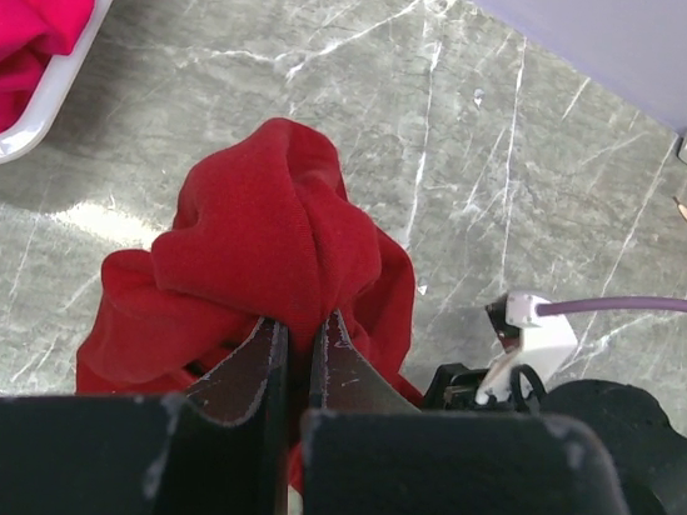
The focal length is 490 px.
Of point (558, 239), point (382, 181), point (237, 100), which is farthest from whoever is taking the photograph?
point (558, 239)

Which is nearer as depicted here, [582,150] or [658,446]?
[658,446]

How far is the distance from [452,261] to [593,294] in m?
0.182

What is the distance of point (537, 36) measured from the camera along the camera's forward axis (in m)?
0.508

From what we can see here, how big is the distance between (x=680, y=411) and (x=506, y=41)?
46.7 centimetres

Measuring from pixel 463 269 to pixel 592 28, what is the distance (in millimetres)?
268

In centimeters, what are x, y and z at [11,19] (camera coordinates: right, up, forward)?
(-16.2, 11.6, 23.2)

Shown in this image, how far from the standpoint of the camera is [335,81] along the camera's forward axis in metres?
0.428

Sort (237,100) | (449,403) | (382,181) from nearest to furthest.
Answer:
(449,403), (237,100), (382,181)

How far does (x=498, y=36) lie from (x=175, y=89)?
325mm

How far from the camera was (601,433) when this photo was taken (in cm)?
22.5

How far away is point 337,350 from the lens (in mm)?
103

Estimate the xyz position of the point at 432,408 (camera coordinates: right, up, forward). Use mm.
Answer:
(64, -108, 354)

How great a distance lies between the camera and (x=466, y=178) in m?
0.475

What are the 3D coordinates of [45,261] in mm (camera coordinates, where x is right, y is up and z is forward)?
(-212, -3, 339)

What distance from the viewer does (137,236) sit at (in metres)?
0.362

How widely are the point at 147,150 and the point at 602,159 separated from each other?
1.541ft

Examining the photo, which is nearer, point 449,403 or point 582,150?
point 449,403

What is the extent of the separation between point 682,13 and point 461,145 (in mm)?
216

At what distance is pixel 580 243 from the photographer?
52.7cm

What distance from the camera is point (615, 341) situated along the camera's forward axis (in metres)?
0.542

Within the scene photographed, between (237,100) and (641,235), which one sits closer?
(237,100)

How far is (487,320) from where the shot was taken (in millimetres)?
479
